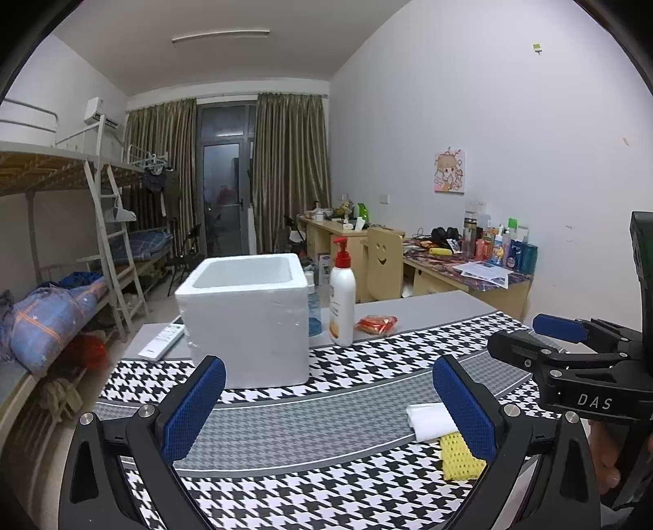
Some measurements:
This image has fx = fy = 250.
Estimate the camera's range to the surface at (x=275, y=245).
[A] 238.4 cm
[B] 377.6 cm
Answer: [B]
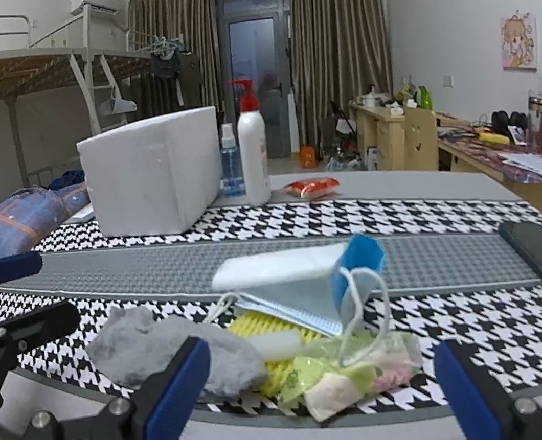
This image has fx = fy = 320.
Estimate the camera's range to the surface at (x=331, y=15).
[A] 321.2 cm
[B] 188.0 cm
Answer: [A]
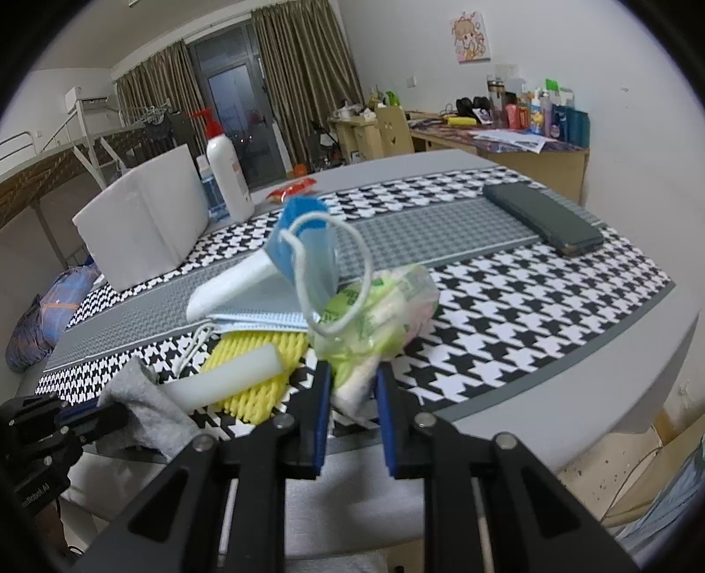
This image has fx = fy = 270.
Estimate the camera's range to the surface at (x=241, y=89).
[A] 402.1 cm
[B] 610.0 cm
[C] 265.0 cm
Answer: [C]
